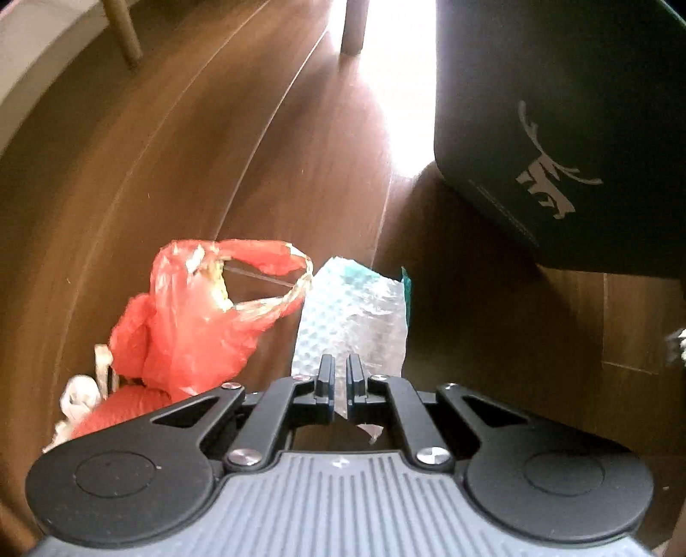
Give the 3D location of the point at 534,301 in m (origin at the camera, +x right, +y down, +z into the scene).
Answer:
(0.192, 0.014, 0.280)

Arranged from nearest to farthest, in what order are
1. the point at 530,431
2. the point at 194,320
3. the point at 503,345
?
the point at 530,431 < the point at 194,320 < the point at 503,345

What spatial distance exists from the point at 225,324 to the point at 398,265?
157 millimetres

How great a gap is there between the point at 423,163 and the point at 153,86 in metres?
0.387

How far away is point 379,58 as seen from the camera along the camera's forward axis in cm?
34.9

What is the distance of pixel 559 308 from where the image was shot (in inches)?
11.03

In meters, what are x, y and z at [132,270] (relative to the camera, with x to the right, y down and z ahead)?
(-0.207, -0.017, 0.264)

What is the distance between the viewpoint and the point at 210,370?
0.184 metres

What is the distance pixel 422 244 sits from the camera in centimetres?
28.5

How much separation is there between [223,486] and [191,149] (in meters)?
0.347

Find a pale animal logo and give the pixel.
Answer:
(553, 171)

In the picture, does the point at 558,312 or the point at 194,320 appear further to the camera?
the point at 558,312

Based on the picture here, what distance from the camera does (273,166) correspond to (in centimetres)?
29.8

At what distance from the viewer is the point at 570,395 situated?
25.9 cm

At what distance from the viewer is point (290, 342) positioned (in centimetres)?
25.6

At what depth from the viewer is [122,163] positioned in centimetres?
29.3

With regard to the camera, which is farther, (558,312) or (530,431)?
(558,312)

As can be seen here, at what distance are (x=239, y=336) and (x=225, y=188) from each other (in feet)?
0.560
